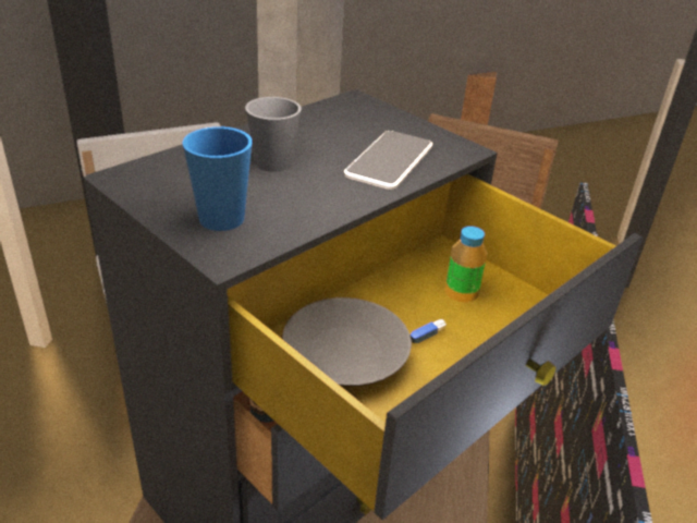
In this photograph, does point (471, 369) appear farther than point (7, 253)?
No

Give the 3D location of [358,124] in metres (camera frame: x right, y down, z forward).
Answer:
(0.016, -0.206, 1.052)

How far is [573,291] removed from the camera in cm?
77.3

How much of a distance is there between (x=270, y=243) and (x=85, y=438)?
1.709 meters

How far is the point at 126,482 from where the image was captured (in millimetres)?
2087

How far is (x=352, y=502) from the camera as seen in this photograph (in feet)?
3.859

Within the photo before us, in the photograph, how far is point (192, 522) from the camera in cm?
109.7

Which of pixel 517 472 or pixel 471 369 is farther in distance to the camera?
pixel 517 472

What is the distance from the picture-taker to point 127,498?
2042mm

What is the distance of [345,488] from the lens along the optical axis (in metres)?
1.132

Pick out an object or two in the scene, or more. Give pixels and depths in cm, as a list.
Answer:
- cup [273, 132]: 87.7 cm
- bottle [466, 266]: 93.6 cm
- plate [350, 339]: 89.0 cm
- plug [427, 331]: 89.6 cm

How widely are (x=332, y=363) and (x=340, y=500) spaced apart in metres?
0.390

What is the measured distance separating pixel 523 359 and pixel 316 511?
1.647 ft

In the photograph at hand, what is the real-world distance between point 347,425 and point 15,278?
2.021 m

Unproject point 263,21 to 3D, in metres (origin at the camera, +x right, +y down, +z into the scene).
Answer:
(-0.265, -0.744, 2.165)

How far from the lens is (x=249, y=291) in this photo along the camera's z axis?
0.841 metres

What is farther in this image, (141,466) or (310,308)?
(141,466)

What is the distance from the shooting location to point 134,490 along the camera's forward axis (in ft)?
6.771
